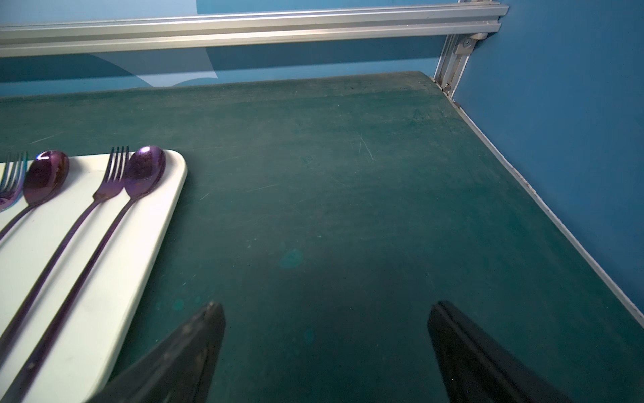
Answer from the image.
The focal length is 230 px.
The camera is separated from the tray at (105, 297) by 17.3 cm.
The distance between the lens and the purple spoon at (144, 171) is 24.7 cm.
Along the camera's viewing axis, the purple fork at (112, 175) is 24.7 cm out.
The extra depth of point (247, 63) over point (344, 182) is 14.8 cm.
